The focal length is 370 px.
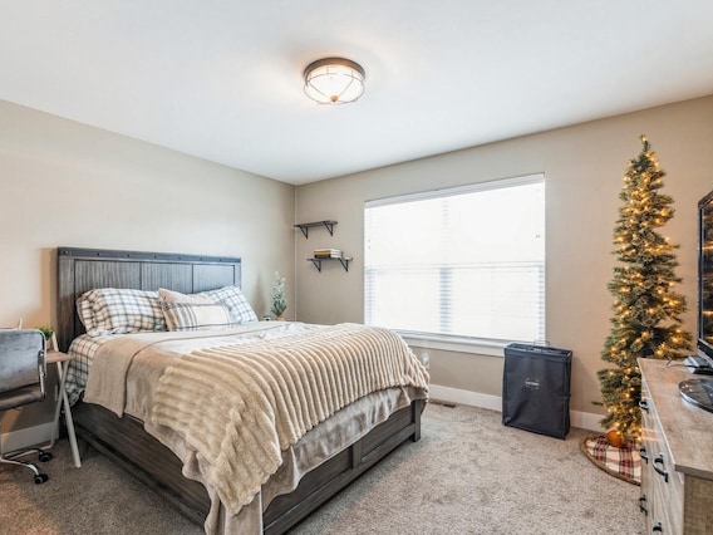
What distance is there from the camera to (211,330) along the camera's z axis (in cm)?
292

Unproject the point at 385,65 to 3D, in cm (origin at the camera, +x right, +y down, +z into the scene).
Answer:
(18, -123, 228)

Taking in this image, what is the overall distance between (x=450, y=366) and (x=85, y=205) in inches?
143

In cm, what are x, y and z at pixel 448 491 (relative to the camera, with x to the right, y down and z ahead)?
(53, 130, 219)

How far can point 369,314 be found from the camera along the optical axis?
174 inches

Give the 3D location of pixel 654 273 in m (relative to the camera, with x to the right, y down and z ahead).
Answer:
(1.93, 0.04, 2.51)

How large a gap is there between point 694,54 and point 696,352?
1.86 meters

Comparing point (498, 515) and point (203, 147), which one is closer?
point (498, 515)

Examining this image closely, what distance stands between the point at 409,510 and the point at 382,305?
97.5 inches

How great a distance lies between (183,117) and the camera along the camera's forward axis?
292cm

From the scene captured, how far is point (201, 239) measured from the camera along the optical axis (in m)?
3.89

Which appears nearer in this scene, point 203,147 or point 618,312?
point 618,312

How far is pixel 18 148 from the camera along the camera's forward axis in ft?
8.72

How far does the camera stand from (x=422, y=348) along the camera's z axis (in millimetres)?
3981

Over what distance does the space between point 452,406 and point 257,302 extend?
247 cm

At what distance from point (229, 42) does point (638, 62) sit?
7.86 feet

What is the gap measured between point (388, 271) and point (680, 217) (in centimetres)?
251

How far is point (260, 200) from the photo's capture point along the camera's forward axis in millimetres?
4555

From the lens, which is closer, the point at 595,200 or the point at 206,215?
the point at 595,200

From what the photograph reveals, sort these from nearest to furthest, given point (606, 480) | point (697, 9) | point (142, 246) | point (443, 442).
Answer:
point (697, 9) < point (606, 480) < point (443, 442) < point (142, 246)

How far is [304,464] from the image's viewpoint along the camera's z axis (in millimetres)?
1778

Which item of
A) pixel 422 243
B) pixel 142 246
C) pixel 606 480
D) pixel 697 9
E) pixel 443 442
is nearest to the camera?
pixel 697 9

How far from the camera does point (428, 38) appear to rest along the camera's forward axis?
6.64 feet
